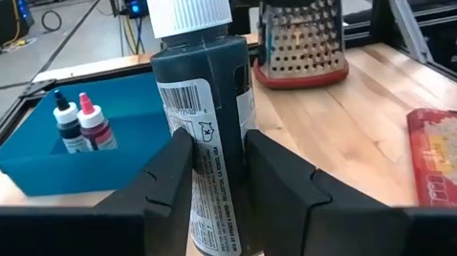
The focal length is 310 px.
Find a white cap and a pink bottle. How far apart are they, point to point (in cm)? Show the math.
White cap: at (190, 7), depth ≈ 9.2 cm
Pink bottle: at (97, 132), depth ≈ 36.8 cm
Offset in the image plane ≈ 13.7 cm
Depth offset = 36.8 − 9.2 = 27.6 cm
Total distance = √(offset in the image plane² + depth offset²) = √(13.7² + 27.6²) = 30.8 cm
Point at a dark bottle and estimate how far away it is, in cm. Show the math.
Location: (201, 64)
Edges: (159, 89), (250, 79)
Size in the image = √((250 − 159)² + (89 − 79)²) = 92 px
Physical size ≈ 2.9 cm
Depth = focal length × physical size ÷ size in the image = 310 × 2.9 ÷ 92 = 9.8 cm
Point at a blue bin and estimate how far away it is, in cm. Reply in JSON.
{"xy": [48, 171], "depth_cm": 36.4}
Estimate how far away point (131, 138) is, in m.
0.47
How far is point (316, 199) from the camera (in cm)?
6.0
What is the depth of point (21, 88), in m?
2.84
